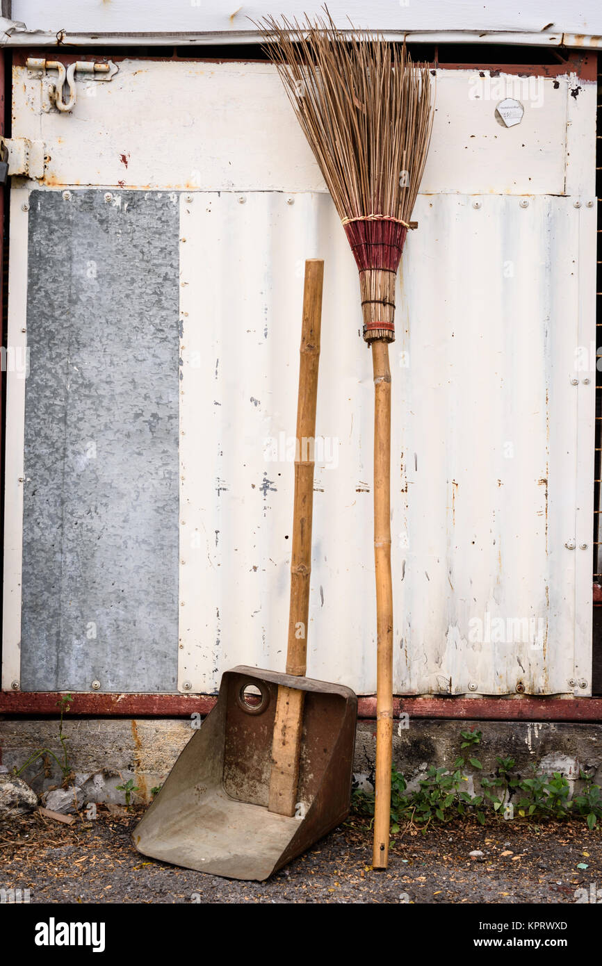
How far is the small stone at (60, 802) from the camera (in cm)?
295.3
